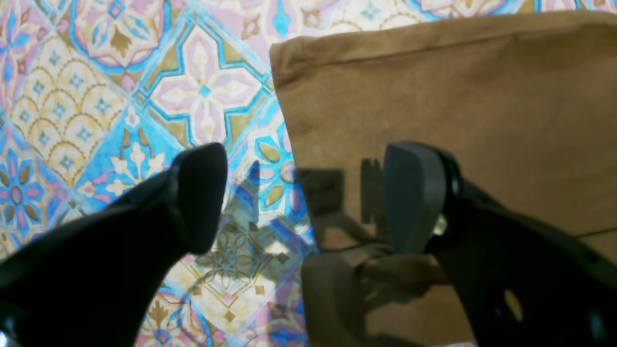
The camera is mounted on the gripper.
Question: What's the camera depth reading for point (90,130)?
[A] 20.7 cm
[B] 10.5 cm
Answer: [A] 20.7 cm

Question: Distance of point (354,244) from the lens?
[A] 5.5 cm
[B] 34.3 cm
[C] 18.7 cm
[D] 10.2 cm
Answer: [C] 18.7 cm

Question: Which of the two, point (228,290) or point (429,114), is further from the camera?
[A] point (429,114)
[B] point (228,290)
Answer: [B] point (228,290)

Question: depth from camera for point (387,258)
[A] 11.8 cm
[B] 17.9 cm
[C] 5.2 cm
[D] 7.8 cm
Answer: [B] 17.9 cm

